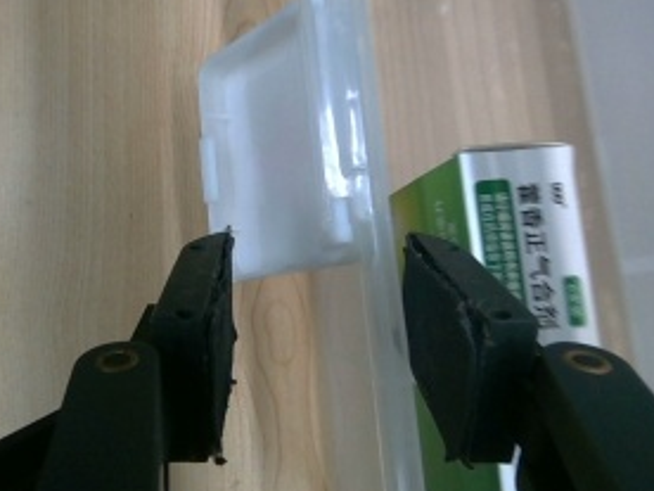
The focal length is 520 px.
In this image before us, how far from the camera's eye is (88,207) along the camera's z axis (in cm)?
19.3

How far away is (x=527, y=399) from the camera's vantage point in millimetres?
72

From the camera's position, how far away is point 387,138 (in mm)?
221

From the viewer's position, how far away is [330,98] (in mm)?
114

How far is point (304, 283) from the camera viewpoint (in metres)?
0.21

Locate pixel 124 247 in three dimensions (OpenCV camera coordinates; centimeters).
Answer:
(-7.9, 0.1, 19.4)

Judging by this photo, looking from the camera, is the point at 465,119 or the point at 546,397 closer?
the point at 546,397

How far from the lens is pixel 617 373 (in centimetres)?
6.7

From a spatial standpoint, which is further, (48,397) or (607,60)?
(607,60)

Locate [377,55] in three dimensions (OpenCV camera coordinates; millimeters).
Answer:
(21, -82, 225)

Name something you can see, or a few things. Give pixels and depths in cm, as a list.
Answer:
- small green-and-white carton (513, 243): 12.1 cm

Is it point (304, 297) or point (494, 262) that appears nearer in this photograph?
point (494, 262)

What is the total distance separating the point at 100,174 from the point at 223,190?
7.6 centimetres

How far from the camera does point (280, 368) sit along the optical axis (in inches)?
7.87

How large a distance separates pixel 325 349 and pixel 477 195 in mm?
104

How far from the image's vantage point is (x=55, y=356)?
18.3cm

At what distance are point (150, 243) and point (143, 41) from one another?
8.4cm

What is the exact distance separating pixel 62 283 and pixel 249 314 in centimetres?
7.3
